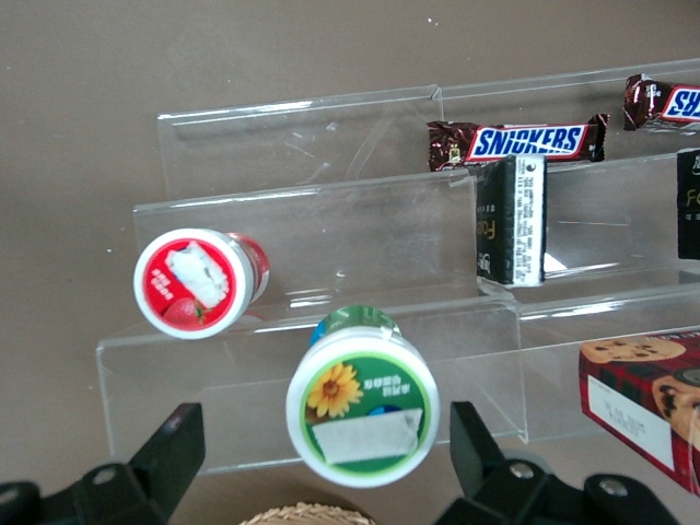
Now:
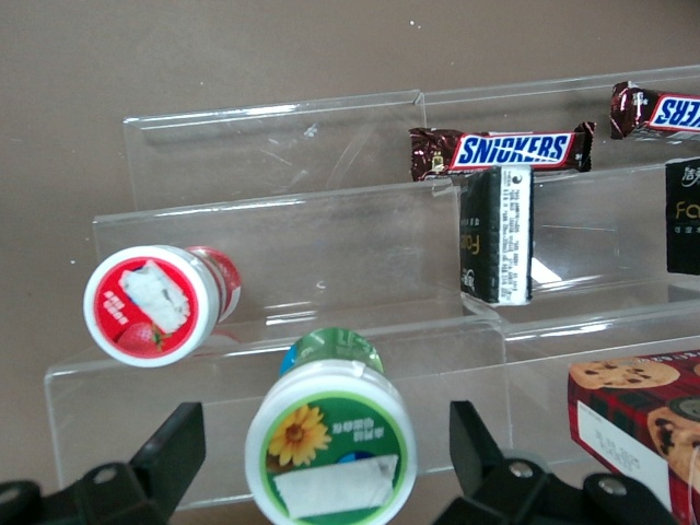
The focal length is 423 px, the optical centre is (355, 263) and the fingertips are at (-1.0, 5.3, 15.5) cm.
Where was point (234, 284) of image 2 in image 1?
[264, 268]
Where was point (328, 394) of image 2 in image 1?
[359, 354]
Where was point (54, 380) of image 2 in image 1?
[104, 352]
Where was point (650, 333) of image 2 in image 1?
[660, 314]
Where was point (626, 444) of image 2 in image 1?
[632, 412]
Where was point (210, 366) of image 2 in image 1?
[244, 342]
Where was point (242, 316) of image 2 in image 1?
[269, 299]
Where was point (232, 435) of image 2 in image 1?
[264, 405]
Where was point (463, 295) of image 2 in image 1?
[479, 280]
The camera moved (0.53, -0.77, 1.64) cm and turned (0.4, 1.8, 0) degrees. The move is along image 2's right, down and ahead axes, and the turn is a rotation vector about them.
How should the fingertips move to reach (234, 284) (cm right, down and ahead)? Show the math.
In image 1: (264, 268)
Lens distortion: small
With the camera's turn undone = (264, 268) rotated by (-0.4, -1.8, 0) degrees = (250, 271)
Disparity in x = 250 - 234 = 16 px
Pixels from centre = 250 - 355 = -105 px
Depth = (focal length * move right - pixels from centre * move ahead) / disparity = (423 * 0.53 - (-105) * 1.64) / 16 = (224.19 - (-172.2)) / 16 = 396.39 / 16 = 24.8 cm
Right of the camera = (x - centre x) * depth / focal length = (234 - 355) * 24.8 / 423 = -7.1 cm
Down from the camera = (y - centre y) * depth / focal length = (284 - 263) * 24.8 / 423 = 1.2 cm
Offset = (right, down, depth) - fingertips = (-7.1, 1.2, 24.8) - (-1.0, 5.3, 15.5) = (-6.1, -4.1, 9.3) cm
Between the fingers? no
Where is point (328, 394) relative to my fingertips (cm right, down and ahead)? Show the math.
In image 1: (359, 354)
Lens distortion: small
With the camera's turn undone = (359, 354) rotated by (-0.4, -1.8, 0) degrees = (346, 357)
Disparity in y = 357 - 394 = -37 px
Pixels from centre = 357 - 263 = 94 px
Depth = (focal length * move down - pixels from centre * move ahead) / disparity = (423 * (-0.77) - 94 * 1.64) / (-37) = (-325.71 - 154.16) / (-37) = -479.87 / (-37) = 13.0 cm
Right of the camera = (x - centre x) * depth / focal length = (328 - 355) * 13.0 / 423 = -0.8 cm
Down from the camera = (y - centre y) * depth / focal length = (394 - 263) * 13.0 / 423 = 4.0 cm
Offset = (right, down, depth) - fingertips = (-0.8, 4.0, 13.0) - (-1.0, 5.3, 15.5) = (0.2, -1.3, -2.5) cm
Between the fingers? maybe
